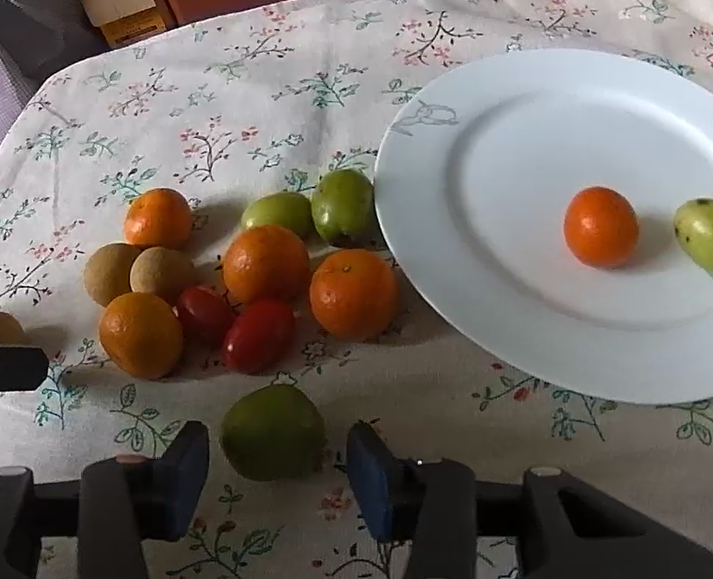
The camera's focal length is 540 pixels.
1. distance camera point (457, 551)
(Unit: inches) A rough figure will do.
3 in.
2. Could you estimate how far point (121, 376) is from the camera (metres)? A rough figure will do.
0.21 m.
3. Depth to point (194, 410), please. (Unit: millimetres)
191 mm.
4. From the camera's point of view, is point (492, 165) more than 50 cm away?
No.
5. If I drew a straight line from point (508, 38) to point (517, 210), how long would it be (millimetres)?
141 mm.
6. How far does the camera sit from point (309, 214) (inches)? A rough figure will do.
9 in.
